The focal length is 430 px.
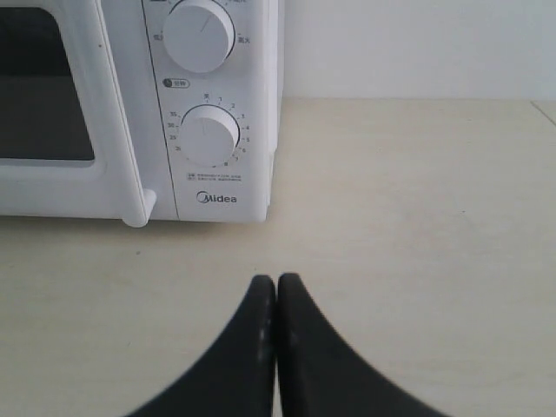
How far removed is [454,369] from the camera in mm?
285

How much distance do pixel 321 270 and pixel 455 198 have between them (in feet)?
0.593

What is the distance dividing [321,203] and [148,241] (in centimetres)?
17.3

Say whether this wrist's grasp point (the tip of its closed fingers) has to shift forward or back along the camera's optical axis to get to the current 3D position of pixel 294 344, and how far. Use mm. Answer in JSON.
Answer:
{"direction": "back", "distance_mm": 38}

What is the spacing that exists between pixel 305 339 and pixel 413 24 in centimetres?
59.9

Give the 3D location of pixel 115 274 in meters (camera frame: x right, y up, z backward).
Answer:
(-0.133, -0.071, -0.358)

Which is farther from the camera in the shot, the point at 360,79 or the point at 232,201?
the point at 360,79

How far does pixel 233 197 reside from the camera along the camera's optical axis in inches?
14.49

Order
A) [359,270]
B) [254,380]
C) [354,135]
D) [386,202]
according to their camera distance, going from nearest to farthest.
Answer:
[254,380] < [359,270] < [386,202] < [354,135]

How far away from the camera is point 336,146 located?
540mm

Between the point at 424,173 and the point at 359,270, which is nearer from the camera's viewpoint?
the point at 359,270

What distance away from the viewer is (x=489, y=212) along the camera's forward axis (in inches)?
16.78

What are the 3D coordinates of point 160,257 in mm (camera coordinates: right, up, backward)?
(-101, -59, -374)

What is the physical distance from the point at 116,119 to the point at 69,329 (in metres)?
0.156

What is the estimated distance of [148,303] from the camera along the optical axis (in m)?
0.333

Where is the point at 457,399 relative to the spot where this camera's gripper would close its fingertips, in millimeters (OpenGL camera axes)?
(113, -98, -148)

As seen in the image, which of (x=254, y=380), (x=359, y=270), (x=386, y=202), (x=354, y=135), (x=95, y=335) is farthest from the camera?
(x=354, y=135)

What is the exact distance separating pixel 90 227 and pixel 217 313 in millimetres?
167

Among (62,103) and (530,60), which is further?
(530,60)

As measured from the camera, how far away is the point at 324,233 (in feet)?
1.315

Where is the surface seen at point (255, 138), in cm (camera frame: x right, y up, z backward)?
(-1.6, 4.1, -33.5)

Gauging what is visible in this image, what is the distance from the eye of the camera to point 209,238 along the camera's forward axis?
0.395 meters

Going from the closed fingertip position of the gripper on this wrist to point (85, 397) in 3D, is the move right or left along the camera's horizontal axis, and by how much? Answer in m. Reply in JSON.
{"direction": "left", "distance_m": 0.119}

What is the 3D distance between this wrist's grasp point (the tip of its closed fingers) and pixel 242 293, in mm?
227

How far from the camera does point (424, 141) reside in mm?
549

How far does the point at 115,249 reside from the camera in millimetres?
383

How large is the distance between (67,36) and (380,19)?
0.442 m
